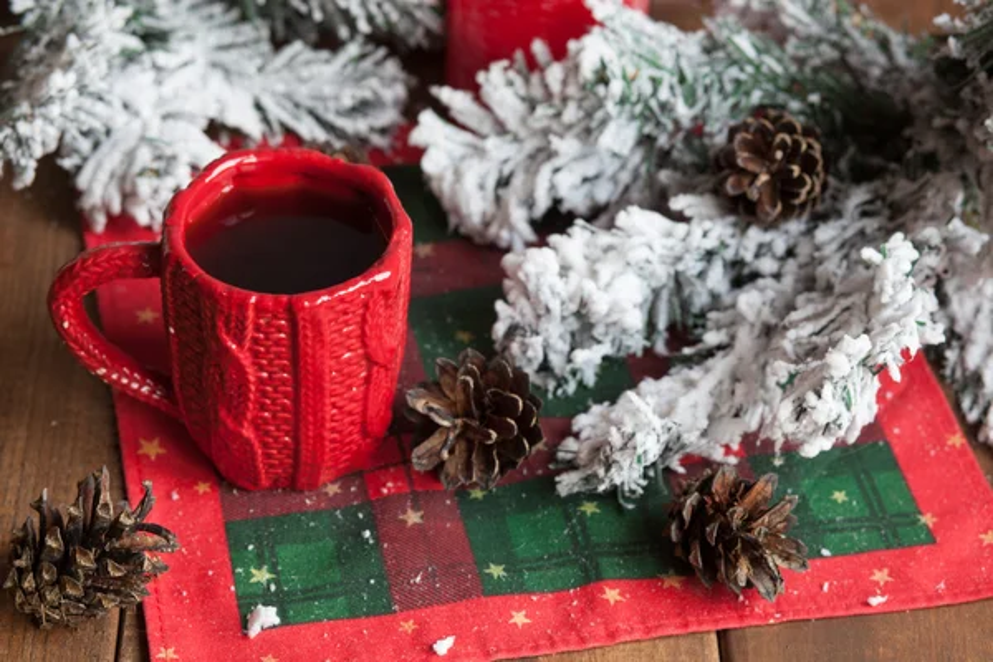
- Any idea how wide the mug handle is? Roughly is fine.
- Roughly 4 cm
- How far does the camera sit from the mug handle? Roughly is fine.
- Roughly 63 cm
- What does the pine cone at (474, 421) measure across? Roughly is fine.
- Roughly 4 cm
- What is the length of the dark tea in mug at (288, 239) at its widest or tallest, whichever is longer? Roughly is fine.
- Roughly 7 cm
